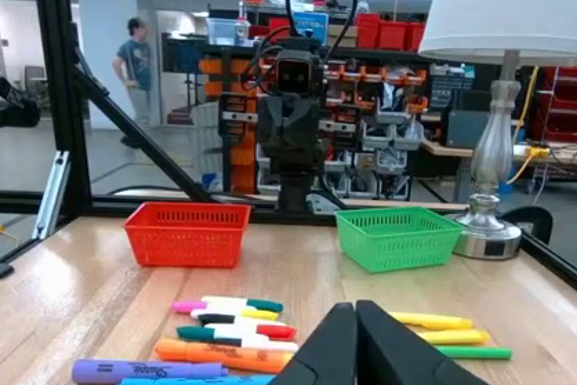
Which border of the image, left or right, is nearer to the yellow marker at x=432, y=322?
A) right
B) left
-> A
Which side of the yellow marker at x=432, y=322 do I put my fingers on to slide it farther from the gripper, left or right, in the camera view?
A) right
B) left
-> B
